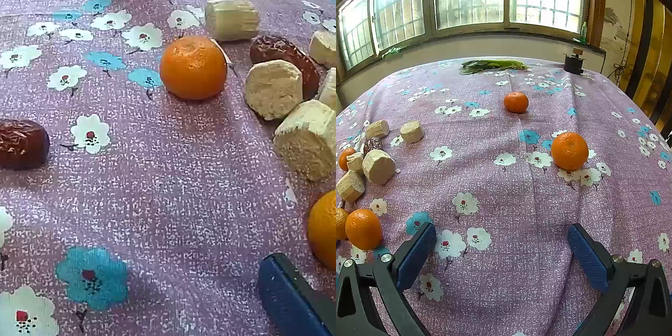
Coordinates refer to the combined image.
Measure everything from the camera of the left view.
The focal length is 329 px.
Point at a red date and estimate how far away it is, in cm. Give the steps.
Position in the image: (14, 144)
Edges: (11, 169), (15, 119)
Apparent size = sqrt((15 - 11)^2 + (169 - 119)^2) = 50 px
Real size ≈ 2.1 cm
Depth = focal length * real size / apparent size = 329 * 2.1 / 50 = 13.8 cm
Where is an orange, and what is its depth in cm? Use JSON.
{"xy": [193, 67], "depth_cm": 14.9}
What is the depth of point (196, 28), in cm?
18.2
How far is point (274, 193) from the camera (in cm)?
12.3
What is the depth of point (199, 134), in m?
0.15
